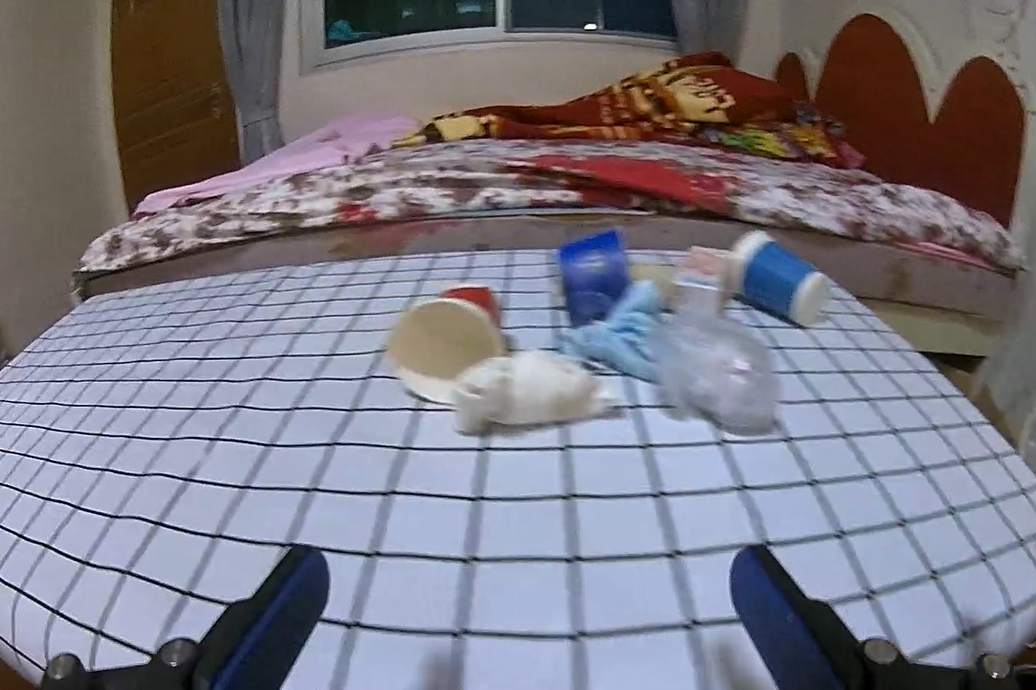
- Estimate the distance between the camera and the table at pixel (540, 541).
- The camera is separated from the table by 21.1cm.
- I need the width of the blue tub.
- Measured across, the blue tub comes to 4.9cm.
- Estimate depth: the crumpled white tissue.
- The distance between the lens and the crumpled white tissue is 26.2cm.
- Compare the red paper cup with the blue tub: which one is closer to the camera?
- Weighing the red paper cup against the blue tub for camera distance, the nearer is the red paper cup.
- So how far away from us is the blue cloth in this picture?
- The z-distance from the camera to the blue cloth is 31.8cm.
